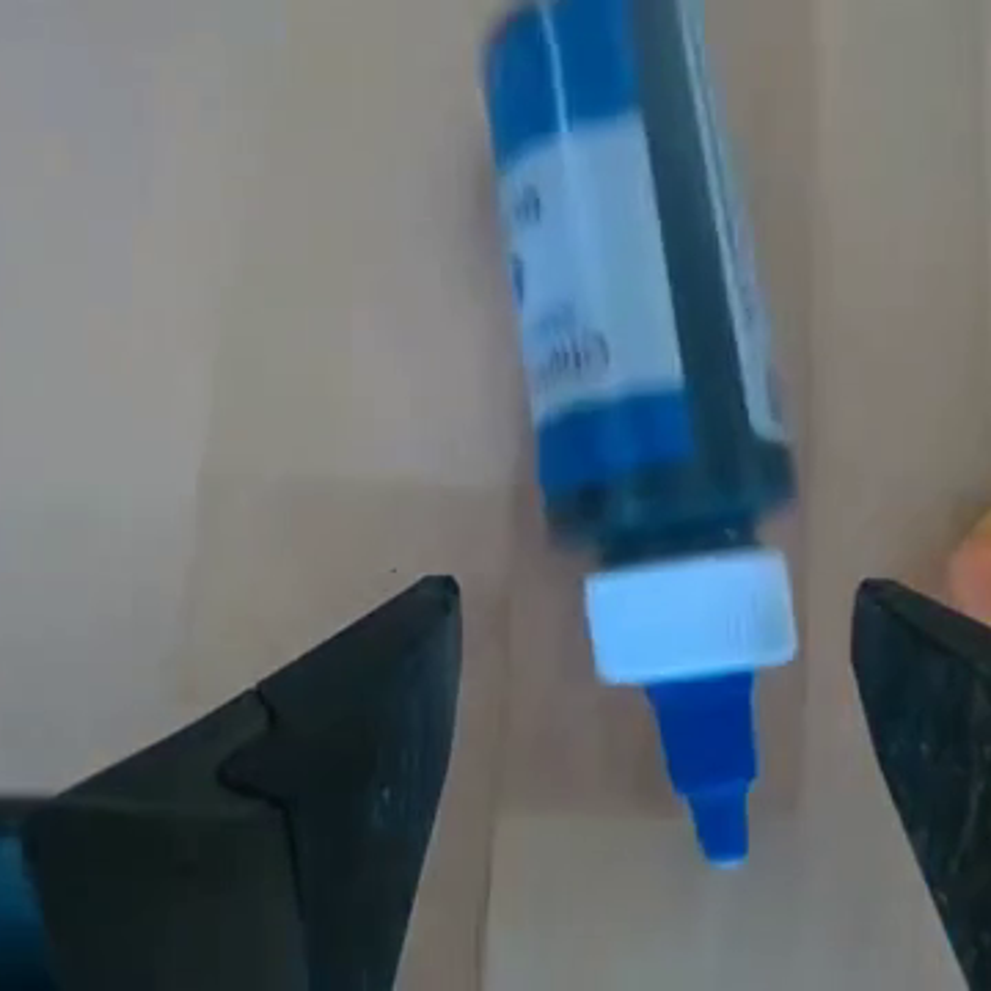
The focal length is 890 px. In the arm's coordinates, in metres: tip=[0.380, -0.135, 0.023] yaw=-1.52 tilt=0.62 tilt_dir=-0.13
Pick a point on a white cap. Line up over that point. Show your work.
White cap: pixel (692, 617)
Where the gripper would land: (652, 650)
Gap right in the picture ≈ 0.005 m
Gap up in the picture ≈ 0.004 m
Picture right, in the arm's axes = (cos(yaw), sin(yaw)) = (cos(-1.52), sin(-1.52)) = (0.051, -0.999)
Picture up, in the arm's axes = (-sin(yaw), cos(yaw)) = (0.999, 0.051)
Move = gap right × picture right + gap up × picture up = 0.005 × (0.051, -0.999) + 0.004 × (0.999, 0.051) = (0.004, -0.005) m
Goal = tip + move = (0.380, -0.135) + (0.004, -0.005) = (0.384, -0.140) m
Length of the move = √(0.004² + (-0.005)²) = 0.006 m
Lined up before the move (within 0.02 m)? 0.006 < 0.02, so yes
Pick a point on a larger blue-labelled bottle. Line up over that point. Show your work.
Larger blue-labelled bottle: pixel (642, 317)
Where the gripper would land: (652, 650)
Gap right in the picture ≈ -0.002 m
Gap up in the picture ≈ 0.042 m
Picture right, in the arm's axes = (cos(yaw), sin(yaw)) = (cos(-1.52), sin(-1.52)) = (0.051, -0.999)
Picture up, in the arm's axes = (-sin(yaw), cos(yaw)) = (0.999, 0.051)
Move = gap right × picture right + gap up × picture up = -0.002 × (0.051, -0.999) + 0.042 × (0.999, 0.051) = (0.042, 0.004) m
Goal = tip + move = (0.380, -0.135) + (0.042, 0.004) = (0.422, -0.131) m
Length of the move = √(0.042² + 0.004²) = 0.042 m
Lined up before the move (within 0.02 m)? 0.042 ≥ 0.02, so no
